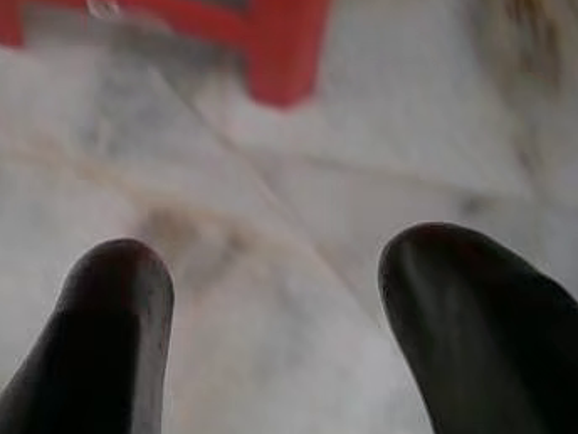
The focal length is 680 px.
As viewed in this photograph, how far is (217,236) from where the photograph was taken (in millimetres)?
646

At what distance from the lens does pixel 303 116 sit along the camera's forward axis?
67.6 centimetres

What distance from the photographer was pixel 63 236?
63.0cm

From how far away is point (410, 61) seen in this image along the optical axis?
70.3 centimetres

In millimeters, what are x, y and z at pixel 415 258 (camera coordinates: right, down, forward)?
(17, 6, 98)

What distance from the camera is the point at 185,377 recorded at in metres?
0.619

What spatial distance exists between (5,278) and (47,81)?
0.198 meters

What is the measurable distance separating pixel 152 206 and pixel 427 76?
11.86 inches

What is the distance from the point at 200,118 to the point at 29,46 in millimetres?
187

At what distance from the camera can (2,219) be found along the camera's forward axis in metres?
0.625

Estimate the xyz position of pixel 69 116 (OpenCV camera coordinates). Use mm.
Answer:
(-214, -98, 650)

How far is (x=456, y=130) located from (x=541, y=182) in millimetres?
102

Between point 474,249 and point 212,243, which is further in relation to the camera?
point 212,243

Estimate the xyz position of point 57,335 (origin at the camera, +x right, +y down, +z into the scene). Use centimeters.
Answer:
(-2.5, 1.3, 7.1)

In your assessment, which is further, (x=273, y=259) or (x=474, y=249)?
(x=273, y=259)

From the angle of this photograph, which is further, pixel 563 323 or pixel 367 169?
pixel 367 169

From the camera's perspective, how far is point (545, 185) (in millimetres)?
715

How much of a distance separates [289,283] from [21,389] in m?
0.585

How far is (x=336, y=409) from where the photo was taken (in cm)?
63.3

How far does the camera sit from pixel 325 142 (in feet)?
2.213

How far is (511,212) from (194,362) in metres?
0.343
